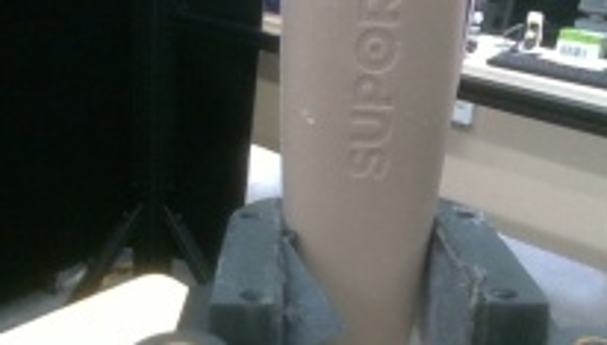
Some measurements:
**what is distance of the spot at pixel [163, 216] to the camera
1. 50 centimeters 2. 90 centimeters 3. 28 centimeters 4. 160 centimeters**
4.

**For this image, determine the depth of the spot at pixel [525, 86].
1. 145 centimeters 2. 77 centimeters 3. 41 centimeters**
1.

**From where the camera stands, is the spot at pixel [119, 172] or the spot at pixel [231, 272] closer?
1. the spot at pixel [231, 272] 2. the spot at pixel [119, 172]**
1.

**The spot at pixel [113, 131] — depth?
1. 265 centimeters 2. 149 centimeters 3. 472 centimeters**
2.

